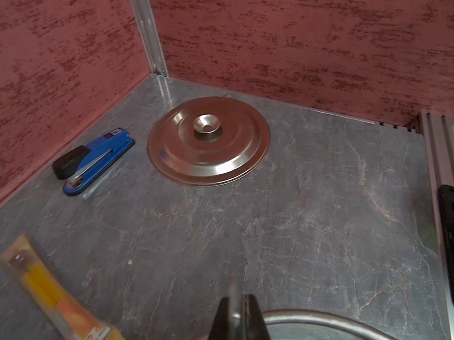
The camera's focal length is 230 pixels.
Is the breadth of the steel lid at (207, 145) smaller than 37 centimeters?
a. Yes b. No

a

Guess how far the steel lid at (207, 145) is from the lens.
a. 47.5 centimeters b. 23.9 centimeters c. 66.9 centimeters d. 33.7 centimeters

a

